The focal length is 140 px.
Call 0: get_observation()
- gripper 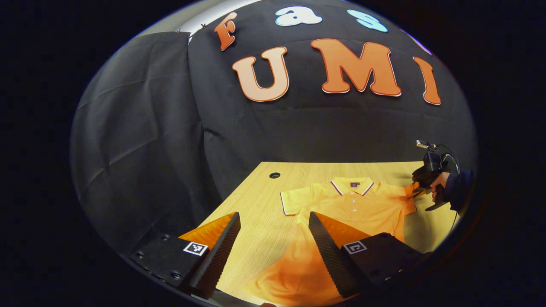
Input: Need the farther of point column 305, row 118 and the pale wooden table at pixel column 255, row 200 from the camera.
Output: Probably point column 305, row 118.
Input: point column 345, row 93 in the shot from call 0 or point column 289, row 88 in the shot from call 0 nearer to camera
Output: Point column 345, row 93 in the shot from call 0 is nearer.
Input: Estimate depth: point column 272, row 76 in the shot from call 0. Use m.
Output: I'd estimate 0.544 metres.
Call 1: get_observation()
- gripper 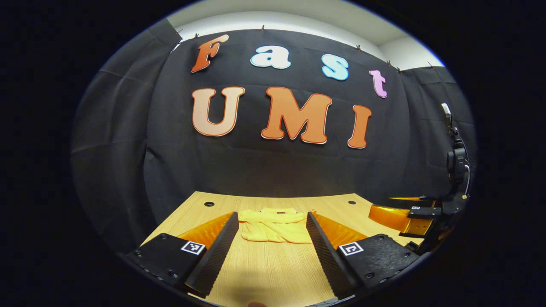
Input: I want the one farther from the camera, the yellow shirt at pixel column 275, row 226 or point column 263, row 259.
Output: The yellow shirt at pixel column 275, row 226, I'd say.
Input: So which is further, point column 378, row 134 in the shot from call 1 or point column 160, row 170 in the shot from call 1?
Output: Point column 378, row 134 in the shot from call 1.
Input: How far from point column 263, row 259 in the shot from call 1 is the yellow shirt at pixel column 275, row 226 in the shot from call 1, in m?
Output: I get 0.195 metres.
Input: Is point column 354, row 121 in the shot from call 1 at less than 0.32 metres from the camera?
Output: no
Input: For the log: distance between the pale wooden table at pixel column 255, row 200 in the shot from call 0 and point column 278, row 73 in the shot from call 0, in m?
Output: Approximately 0.645 metres.
